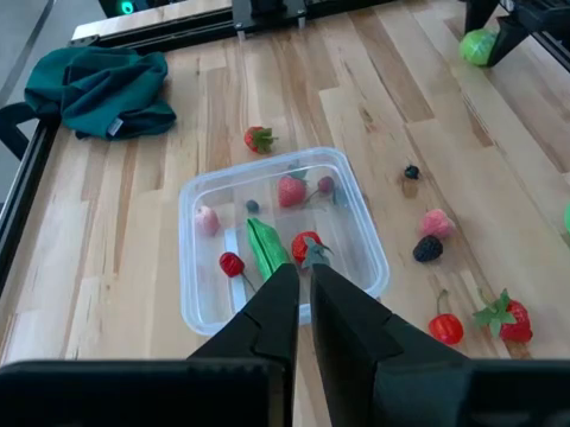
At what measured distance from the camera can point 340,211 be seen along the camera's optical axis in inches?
17.07

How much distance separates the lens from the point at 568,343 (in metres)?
0.32

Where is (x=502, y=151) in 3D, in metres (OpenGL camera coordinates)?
(0.254, 0.073, -0.454)

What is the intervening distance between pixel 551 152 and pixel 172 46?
63.1 centimetres

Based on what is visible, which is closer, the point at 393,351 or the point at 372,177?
the point at 393,351

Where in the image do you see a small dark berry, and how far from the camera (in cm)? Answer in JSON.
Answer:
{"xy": [411, 172], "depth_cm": 44.4}

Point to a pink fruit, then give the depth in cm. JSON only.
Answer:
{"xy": [437, 223], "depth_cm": 38.6}

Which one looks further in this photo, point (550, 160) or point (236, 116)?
point (236, 116)

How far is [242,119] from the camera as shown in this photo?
1.847 feet

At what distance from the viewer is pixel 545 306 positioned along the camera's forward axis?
0.34 meters

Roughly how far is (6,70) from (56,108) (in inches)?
114.38

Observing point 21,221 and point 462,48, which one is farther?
point 462,48

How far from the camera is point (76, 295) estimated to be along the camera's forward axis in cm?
41.8

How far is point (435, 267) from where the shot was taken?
377 millimetres

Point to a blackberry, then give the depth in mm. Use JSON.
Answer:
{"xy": [426, 248], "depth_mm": 371}

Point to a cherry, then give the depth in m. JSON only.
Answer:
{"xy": [232, 262], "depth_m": 0.393}

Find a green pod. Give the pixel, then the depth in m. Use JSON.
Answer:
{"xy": [268, 247], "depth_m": 0.394}

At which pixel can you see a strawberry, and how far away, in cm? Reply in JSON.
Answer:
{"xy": [511, 318], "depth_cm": 31.5}

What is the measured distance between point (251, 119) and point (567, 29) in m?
0.40

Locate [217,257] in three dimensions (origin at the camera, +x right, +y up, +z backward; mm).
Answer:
(-73, -48, -416)

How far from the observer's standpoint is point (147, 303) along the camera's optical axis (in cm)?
39.9

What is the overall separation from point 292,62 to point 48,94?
0.39 meters

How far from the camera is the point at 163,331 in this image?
14.77 inches
